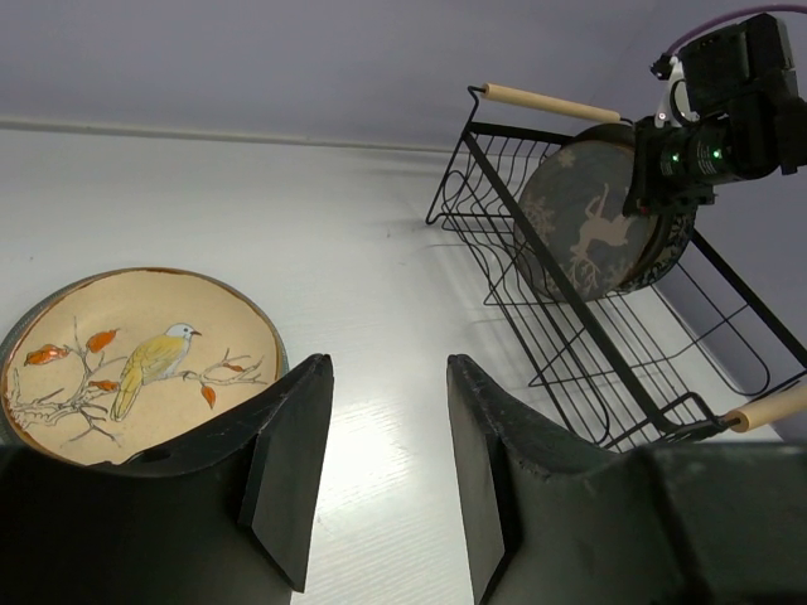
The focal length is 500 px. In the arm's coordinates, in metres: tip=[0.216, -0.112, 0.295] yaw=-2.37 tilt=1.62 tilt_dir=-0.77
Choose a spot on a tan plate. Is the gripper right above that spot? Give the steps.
Tan plate: pixel (133, 356)
Spot straight below the gripper: (257, 586)
Offset right in the picture ≈ -0.134 m
Offset up in the picture ≈ 0.153 m
Picture right, in the arm's axes = (cos(yaw), sin(yaw)) = (cos(-2.37), sin(-2.37)) = (-0.717, -0.697)
Picture up, in the arm's axes = (-sin(yaw), cos(yaw)) = (0.697, -0.717)
Move = offset right × picture right + offset up × picture up = -0.134 × (-0.717, -0.697) + 0.153 × (0.697, -0.717) = (0.203, -0.016) m
New position = tip + move = (0.216, -0.112) + (0.203, -0.016) = (0.419, -0.128) m
Distance to move = √(0.203² + (-0.016)²) = 0.204 m
Lined up (within 0.02 m)? 0.204 ≥ 0.02, so no
